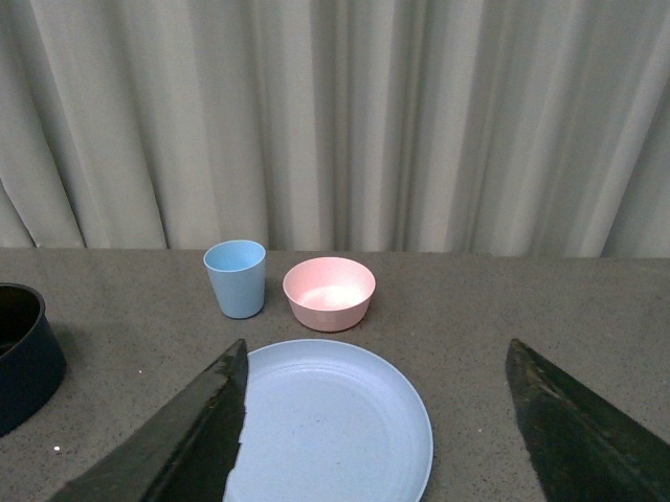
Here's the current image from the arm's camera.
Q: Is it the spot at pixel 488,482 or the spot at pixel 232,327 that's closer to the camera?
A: The spot at pixel 488,482.
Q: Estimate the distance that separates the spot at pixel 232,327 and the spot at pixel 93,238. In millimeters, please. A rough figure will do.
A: 357mm.
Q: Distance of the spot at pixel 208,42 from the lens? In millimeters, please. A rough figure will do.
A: 536mm.
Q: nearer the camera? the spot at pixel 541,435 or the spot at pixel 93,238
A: The spot at pixel 541,435.
